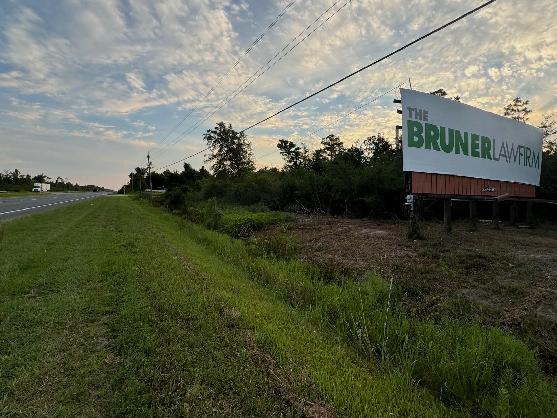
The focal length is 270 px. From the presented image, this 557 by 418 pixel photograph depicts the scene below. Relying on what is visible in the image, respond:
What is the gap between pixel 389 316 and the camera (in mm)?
3542

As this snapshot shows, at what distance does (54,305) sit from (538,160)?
17.3 m

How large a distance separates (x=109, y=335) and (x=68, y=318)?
2.25 ft

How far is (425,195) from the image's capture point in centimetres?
798

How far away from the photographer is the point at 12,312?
302 cm

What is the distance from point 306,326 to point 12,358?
109 inches

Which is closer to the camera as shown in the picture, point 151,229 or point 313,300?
point 313,300

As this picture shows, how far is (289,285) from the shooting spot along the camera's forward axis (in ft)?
16.3

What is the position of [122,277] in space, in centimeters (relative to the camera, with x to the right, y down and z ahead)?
(-248, 109, 433)

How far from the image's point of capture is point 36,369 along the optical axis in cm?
211

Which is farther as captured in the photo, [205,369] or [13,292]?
[13,292]

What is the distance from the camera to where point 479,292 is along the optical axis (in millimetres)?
3932

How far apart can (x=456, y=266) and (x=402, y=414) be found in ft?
12.6

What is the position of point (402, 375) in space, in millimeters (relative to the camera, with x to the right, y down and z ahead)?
(1139, 1525, 2501)

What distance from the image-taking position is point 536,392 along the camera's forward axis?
218cm

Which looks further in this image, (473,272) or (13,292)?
(473,272)

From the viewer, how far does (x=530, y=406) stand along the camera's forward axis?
2.03m

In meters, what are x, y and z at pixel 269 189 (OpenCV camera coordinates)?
(-0.60, -1.41, 18.93)

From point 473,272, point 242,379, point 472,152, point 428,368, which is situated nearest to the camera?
point 242,379

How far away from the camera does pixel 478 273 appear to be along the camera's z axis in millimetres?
4574

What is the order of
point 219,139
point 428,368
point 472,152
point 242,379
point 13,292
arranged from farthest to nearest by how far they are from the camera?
point 219,139 → point 472,152 → point 13,292 → point 428,368 → point 242,379

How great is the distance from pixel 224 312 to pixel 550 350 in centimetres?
338

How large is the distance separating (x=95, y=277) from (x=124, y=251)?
1846mm
